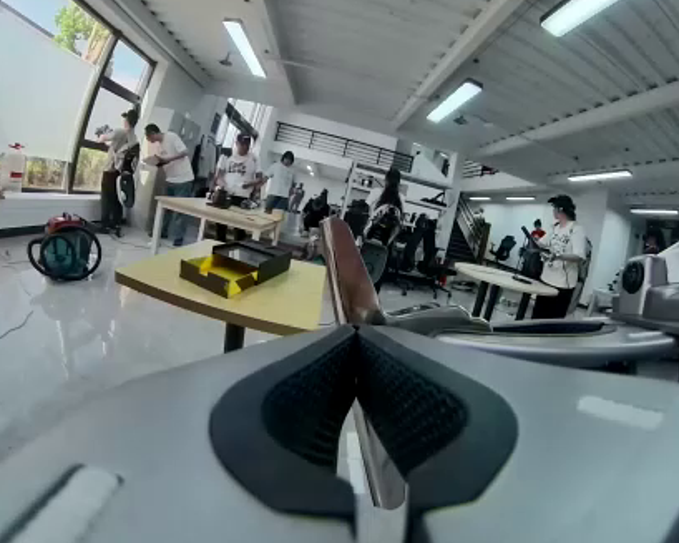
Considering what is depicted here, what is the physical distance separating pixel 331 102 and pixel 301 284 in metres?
10.694

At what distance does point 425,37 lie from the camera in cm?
424.9

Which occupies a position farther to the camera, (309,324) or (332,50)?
(332,50)

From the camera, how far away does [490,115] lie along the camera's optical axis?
7.184 meters

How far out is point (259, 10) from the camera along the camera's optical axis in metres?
3.852

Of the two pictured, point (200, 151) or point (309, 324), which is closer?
point (309, 324)

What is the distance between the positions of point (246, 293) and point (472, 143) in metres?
12.982

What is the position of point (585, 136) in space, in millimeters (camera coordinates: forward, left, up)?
(5764, -9058, 4425)

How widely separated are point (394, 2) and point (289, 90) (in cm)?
612.5

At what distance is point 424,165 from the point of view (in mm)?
11016

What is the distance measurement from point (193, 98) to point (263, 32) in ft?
19.436

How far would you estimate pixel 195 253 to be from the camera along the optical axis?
7.945 ft

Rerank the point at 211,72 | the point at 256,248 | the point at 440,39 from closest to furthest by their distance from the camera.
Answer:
the point at 256,248
the point at 440,39
the point at 211,72

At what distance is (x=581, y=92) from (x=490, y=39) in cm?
341.9

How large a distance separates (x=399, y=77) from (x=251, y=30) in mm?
5100

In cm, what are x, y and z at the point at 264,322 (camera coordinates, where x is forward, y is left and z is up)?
(161.1, 47.3, -33.5)

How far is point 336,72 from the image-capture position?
6.916 meters

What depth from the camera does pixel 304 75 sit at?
302.92 inches

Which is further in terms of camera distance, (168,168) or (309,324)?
(168,168)

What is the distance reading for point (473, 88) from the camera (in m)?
4.722

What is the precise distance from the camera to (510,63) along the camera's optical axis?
413.7 cm

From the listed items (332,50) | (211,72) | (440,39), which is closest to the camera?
(440,39)

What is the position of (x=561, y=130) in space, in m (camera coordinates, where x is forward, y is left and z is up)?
(5.731, -7.687, 4.461)
